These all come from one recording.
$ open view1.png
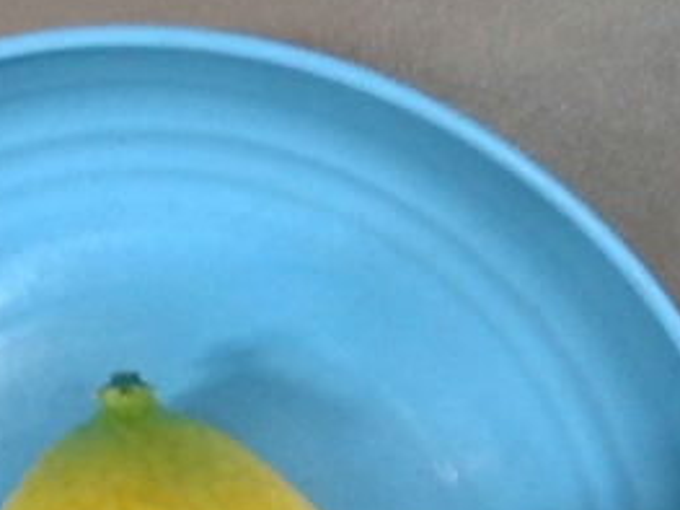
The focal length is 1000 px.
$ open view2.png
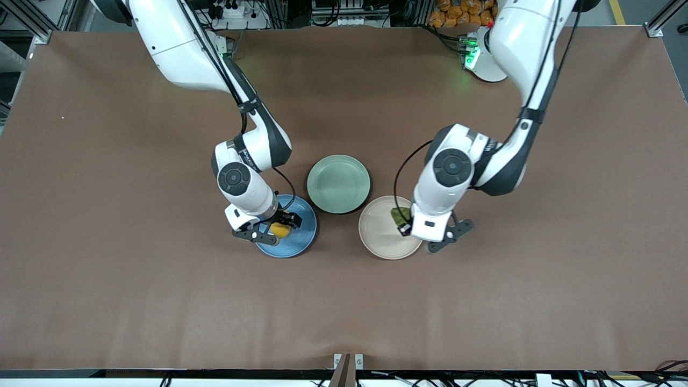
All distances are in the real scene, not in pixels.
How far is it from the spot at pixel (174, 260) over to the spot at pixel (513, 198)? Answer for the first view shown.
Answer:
approximately 5.4 centimetres
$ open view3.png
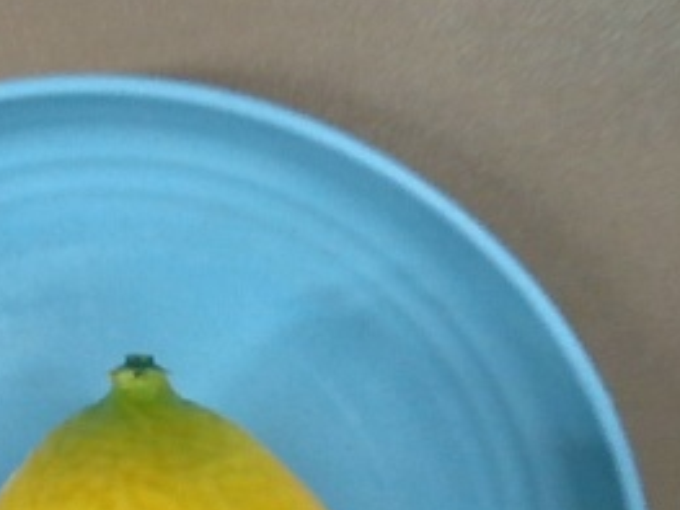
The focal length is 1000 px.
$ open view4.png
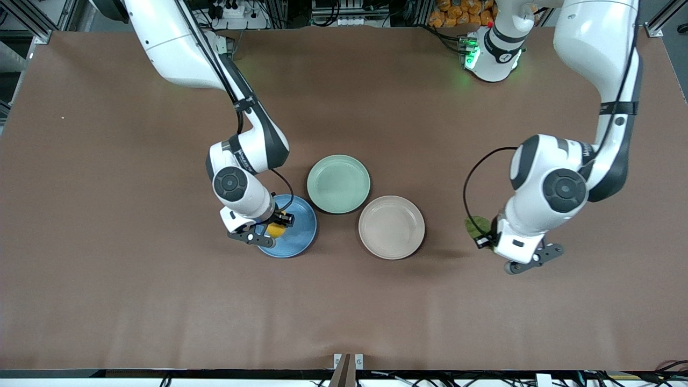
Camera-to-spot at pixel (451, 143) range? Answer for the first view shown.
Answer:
approximately 14.5 centimetres
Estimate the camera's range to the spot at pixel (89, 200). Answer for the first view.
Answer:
approximately 15.9 centimetres
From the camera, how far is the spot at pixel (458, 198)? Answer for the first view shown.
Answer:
approximately 15.4 centimetres
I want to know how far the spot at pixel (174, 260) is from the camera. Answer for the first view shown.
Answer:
approximately 16.2 centimetres
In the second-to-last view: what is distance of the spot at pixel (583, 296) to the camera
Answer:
approximately 20.0 centimetres
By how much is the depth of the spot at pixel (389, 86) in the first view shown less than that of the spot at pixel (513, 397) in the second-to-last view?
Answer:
4.3 centimetres
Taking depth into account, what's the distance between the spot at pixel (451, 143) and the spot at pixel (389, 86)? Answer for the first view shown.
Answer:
approximately 1.2 centimetres
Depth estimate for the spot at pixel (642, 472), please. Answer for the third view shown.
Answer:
approximately 20.4 centimetres
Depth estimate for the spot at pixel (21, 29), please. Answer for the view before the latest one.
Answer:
approximately 18.8 centimetres
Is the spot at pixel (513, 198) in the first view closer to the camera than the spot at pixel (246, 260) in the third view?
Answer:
yep
